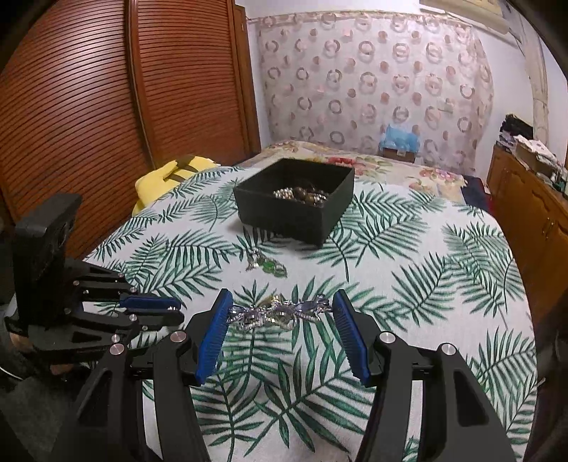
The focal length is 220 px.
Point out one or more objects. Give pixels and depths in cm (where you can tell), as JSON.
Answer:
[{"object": "black box", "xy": [294, 203], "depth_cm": 24.0}, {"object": "sparkly purple-stone necklace", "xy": [280, 312]}]

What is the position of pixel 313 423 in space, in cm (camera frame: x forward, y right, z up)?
(11.0, 2.1, -13.6)

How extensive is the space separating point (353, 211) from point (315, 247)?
0.321ft

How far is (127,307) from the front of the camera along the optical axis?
0.151 metres

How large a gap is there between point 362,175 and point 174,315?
1.123 m

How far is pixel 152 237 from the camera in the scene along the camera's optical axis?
0.314 m

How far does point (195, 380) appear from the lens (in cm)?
5.8

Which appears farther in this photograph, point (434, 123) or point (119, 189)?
point (434, 123)

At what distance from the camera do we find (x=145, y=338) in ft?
0.557

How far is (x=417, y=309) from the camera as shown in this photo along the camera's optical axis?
17.4cm

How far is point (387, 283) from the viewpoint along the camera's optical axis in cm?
20.5

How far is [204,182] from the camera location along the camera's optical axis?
0.462 m

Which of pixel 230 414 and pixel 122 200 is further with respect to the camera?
pixel 122 200

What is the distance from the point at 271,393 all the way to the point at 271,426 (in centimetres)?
2.8

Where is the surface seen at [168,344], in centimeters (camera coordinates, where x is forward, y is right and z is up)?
(6.6, -4.4, -4.2)

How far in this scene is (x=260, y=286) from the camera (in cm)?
22.1

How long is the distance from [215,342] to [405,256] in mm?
231

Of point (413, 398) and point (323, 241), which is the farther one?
point (323, 241)
